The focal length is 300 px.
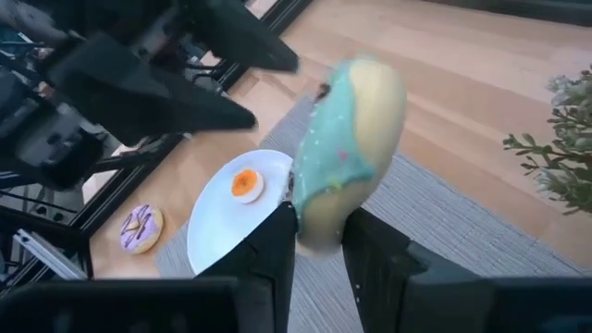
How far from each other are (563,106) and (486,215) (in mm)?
145

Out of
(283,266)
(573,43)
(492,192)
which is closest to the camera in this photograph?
(283,266)

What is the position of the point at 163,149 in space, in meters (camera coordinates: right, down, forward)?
(-0.266, -0.038, 0.606)

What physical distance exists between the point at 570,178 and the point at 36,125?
26.3cm

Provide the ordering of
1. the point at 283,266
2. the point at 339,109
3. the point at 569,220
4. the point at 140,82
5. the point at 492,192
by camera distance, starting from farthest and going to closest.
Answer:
the point at 492,192 > the point at 569,220 > the point at 140,82 > the point at 339,109 > the point at 283,266

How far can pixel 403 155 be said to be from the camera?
357mm

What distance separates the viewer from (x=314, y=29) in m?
0.574

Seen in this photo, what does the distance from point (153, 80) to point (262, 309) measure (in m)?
0.122

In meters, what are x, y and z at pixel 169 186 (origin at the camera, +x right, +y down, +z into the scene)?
(-0.234, 0.034, 0.560)

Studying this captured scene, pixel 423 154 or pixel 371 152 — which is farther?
pixel 423 154

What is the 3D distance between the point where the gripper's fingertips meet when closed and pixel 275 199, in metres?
0.308

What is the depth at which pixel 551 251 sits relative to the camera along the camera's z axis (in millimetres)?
249

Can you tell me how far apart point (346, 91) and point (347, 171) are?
0.087 feet

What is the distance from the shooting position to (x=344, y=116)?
9.3 centimetres

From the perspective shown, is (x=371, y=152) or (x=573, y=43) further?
(x=573, y=43)

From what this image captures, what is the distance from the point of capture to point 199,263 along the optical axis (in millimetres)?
407

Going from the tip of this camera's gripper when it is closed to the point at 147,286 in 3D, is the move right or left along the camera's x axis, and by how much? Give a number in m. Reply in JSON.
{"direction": "left", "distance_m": 0.028}

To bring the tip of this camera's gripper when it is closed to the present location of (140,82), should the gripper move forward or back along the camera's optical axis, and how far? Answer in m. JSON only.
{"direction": "forward", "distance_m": 0.027}

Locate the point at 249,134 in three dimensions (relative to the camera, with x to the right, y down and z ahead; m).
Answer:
(-0.079, -0.057, 0.515)

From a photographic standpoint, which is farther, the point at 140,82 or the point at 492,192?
the point at 492,192

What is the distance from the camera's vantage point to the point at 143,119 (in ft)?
0.503

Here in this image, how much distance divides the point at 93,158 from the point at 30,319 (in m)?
0.155

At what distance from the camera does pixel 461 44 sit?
0.395 metres

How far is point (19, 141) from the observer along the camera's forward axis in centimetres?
13.6

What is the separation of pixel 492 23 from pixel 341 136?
16.59 inches

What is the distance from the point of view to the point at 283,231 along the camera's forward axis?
78mm

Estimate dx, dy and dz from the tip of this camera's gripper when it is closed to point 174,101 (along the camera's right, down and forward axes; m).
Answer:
(-0.066, -0.049, 0.029)
